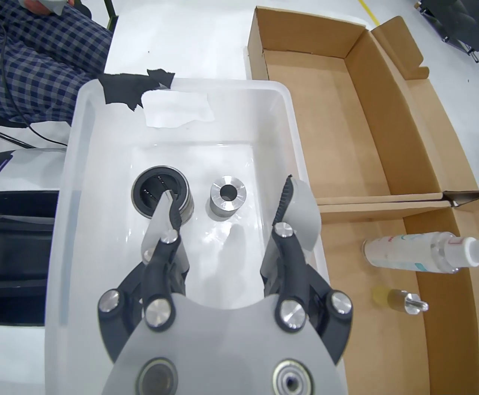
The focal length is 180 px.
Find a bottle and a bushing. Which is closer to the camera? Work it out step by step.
Bottle: pixel (412, 253), depth ≈ 17.1 cm
Bushing: pixel (222, 212), depth ≈ 19.7 cm
Comparison: 17.1 < 19.7
Closer to the camera: bottle
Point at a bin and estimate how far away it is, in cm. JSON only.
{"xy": [72, 156], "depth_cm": 13.7}
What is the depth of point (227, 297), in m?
0.209
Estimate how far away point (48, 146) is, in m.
0.487
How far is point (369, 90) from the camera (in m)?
0.298
